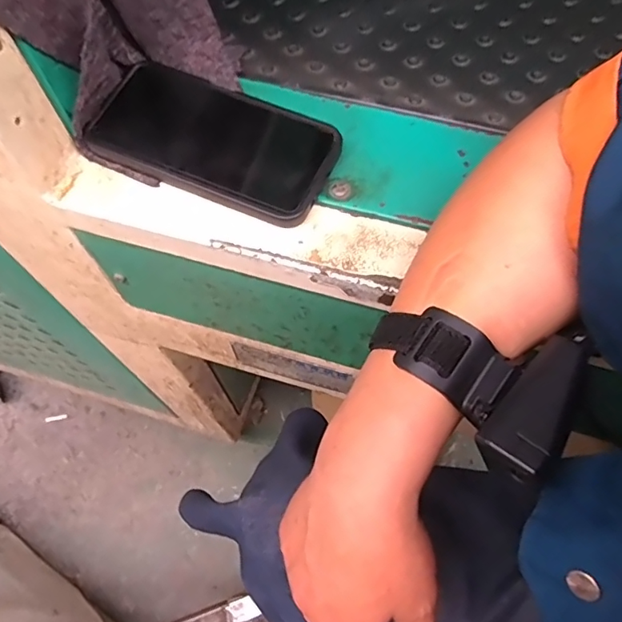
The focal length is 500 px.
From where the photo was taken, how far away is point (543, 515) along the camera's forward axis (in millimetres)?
243

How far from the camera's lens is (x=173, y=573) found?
1.015 metres

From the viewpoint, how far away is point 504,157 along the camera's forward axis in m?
0.257

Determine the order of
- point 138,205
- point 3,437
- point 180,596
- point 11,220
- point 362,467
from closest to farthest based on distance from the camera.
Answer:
point 362,467 < point 138,205 < point 11,220 < point 180,596 < point 3,437

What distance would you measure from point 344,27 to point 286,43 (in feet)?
0.175

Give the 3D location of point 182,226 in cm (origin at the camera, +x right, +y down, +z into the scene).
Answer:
(-8.5, -5.5, 33.8)

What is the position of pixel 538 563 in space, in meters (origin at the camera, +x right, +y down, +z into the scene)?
(0.113, 0.125, 0.238)

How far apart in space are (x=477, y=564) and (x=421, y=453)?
233mm

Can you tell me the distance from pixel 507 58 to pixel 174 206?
301mm

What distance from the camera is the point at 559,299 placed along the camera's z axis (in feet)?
0.786

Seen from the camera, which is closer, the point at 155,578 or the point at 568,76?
the point at 568,76

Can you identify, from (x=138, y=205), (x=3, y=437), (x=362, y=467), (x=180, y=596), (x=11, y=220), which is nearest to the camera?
(x=362, y=467)

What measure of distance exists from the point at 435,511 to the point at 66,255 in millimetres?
377

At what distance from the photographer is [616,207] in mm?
206

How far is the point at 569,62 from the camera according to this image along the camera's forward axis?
42.4 centimetres

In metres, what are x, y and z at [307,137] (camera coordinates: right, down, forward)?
(-0.002, -0.115, 0.343)

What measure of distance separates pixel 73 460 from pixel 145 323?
79.8 cm

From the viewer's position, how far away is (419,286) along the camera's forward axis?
262 millimetres

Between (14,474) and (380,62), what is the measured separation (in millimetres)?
1168

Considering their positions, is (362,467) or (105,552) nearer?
(362,467)

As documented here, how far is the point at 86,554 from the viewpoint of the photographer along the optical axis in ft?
3.433

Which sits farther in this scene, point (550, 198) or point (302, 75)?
point (302, 75)

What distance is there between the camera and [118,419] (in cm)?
117.5
